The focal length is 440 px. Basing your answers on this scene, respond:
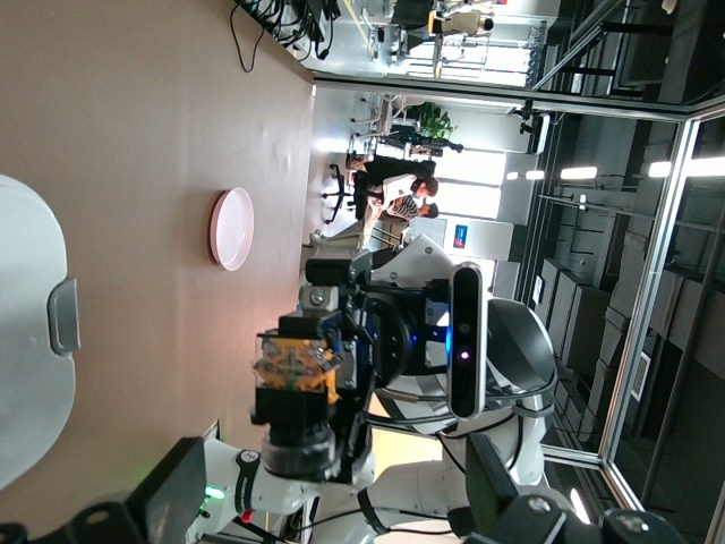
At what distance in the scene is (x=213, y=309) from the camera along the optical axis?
97.1cm

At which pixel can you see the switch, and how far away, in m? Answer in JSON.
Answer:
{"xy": [297, 380], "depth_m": 0.236}

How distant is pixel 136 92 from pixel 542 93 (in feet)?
3.532

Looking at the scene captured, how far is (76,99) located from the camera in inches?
20.81

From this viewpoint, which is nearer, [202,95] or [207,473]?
[202,95]

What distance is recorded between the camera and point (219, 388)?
1054mm

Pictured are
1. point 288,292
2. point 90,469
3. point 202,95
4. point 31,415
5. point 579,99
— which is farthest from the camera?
point 288,292

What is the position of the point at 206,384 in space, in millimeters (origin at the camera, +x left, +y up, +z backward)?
(358, -242, -984)

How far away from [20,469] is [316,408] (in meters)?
0.284

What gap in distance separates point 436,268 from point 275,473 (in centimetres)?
20.9

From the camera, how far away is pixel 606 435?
148.6 cm

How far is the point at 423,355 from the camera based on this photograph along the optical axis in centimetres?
33.4

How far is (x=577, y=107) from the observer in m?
1.253

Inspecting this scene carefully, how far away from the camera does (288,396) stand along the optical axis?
0.775ft

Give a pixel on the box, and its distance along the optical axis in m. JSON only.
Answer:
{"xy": [30, 341], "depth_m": 0.332}

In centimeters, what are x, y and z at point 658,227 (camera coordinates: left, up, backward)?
(-88.3, 15.0, -131.2)

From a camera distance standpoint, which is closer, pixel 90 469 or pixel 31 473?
pixel 31 473

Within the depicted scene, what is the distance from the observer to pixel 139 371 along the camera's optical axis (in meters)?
0.733

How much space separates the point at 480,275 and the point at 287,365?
0.162 m
